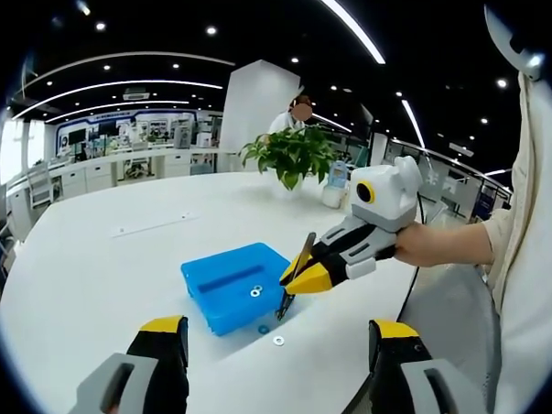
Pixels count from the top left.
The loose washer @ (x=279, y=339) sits 0.22 m from the camera.
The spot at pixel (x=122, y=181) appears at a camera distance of 3.17 m.
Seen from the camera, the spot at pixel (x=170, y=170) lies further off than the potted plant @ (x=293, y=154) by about 1.65 m.
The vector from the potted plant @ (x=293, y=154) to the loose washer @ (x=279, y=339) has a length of 0.59 m.
